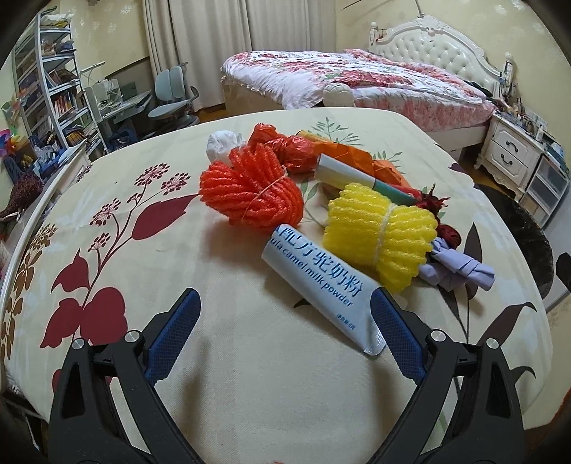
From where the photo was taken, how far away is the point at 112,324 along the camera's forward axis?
0.12 m

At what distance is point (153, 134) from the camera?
2029 mm

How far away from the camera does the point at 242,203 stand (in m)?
0.14

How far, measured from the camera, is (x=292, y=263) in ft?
0.40

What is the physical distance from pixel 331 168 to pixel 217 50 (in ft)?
9.31

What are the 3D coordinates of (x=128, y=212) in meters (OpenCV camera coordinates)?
(-0.182, -0.021, 0.207)

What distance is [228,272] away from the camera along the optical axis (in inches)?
5.87

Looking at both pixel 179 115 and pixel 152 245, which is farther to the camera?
pixel 179 115

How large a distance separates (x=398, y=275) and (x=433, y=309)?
0.05m

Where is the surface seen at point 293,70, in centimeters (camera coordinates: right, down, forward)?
(2.8, -65.6, 73.3)

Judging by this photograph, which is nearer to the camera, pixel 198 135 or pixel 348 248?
pixel 348 248

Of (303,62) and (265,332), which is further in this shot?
(303,62)

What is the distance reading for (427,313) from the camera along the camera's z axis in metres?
0.12

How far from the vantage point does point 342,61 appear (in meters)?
1.01

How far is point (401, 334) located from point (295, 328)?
6.4 cm

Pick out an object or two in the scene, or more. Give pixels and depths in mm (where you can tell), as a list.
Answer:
- purple wad (460, 273): 114 mm
- white ball (221, 148): 215 mm
- orange foam net (249, 196)
- yellow foam net (382, 243)
- cloth-covered table (249, 375): 103 mm
- white milk powder sachet (321, 293): 116 mm

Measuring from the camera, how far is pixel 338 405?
8.8cm

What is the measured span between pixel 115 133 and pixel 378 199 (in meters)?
2.18
